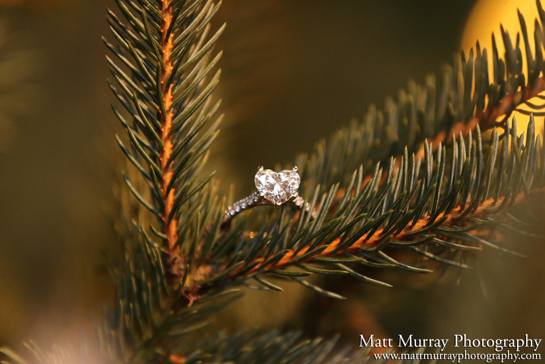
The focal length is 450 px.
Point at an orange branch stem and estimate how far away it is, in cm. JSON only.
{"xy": [379, 234], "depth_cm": 7.3}
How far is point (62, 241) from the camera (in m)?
0.112
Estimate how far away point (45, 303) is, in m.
0.105
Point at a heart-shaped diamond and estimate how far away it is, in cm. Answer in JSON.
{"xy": [277, 184], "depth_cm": 8.4}
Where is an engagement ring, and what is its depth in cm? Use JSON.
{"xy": [270, 192], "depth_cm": 8.5}
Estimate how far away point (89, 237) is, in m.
0.110
